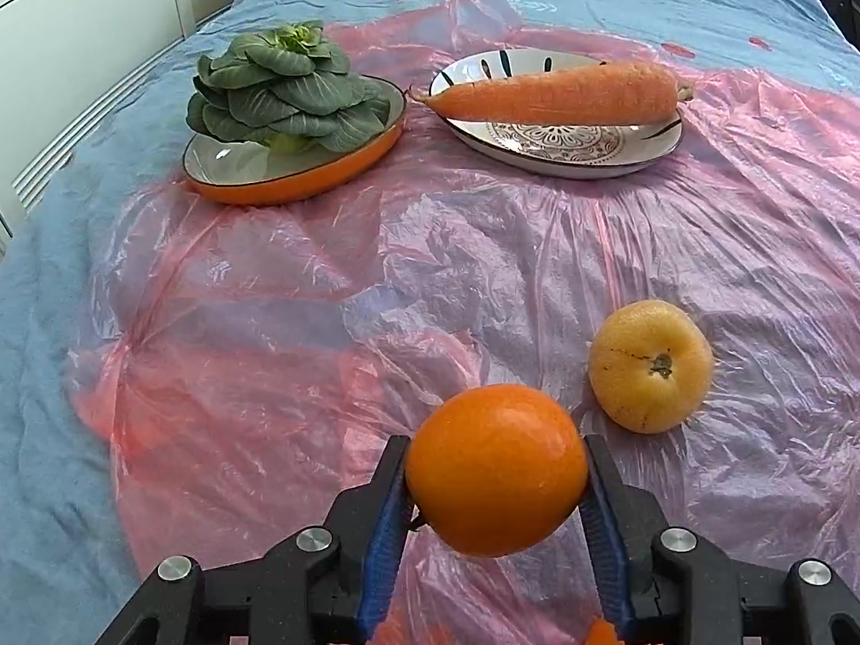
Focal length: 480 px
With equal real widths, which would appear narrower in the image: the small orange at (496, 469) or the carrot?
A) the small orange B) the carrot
B
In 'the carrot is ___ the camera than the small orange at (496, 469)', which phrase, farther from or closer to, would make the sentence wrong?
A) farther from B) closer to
B
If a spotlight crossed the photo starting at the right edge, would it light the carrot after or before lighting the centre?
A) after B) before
B
